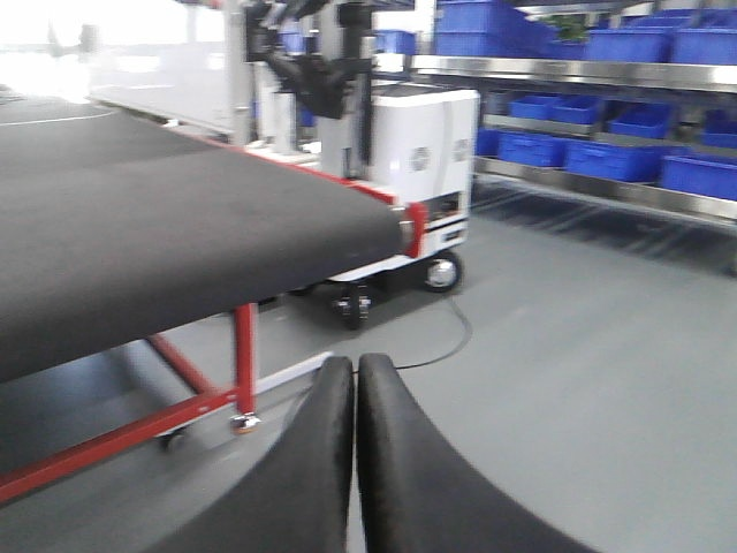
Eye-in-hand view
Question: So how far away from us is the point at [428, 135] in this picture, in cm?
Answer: roughly 208.8cm

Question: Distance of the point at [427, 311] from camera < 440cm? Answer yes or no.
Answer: yes

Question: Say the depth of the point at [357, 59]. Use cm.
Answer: roughly 172.2cm

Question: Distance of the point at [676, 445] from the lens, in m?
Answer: roughly 1.524m

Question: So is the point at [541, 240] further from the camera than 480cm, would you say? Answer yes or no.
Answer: no

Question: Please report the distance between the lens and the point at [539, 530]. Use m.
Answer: roughly 0.061m

